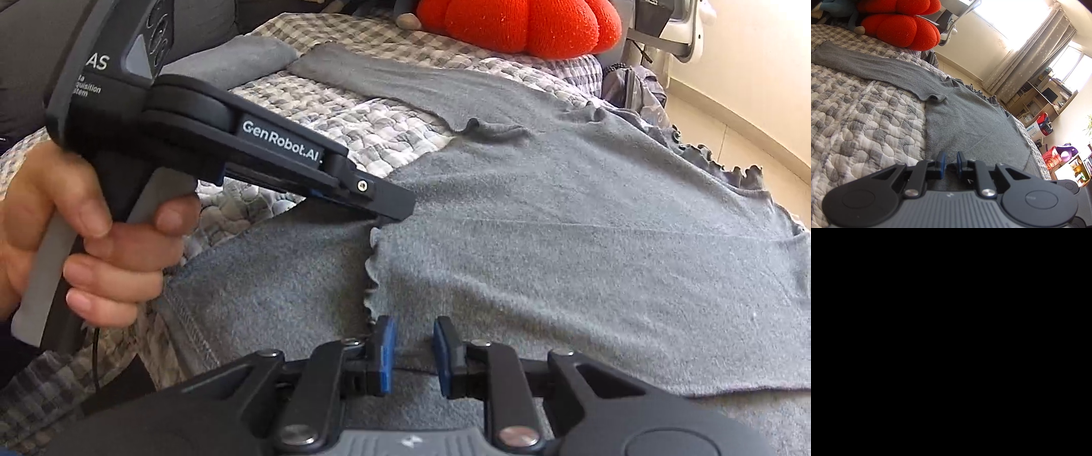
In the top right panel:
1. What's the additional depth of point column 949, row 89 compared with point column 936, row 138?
approximately 14.0cm
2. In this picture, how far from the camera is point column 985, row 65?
approximately 217.2cm
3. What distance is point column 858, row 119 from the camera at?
approximately 12.7cm
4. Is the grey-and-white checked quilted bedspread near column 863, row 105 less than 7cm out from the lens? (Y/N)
N
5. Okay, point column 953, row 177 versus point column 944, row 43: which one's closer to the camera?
point column 953, row 177
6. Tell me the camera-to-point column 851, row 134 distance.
approximately 11.0cm
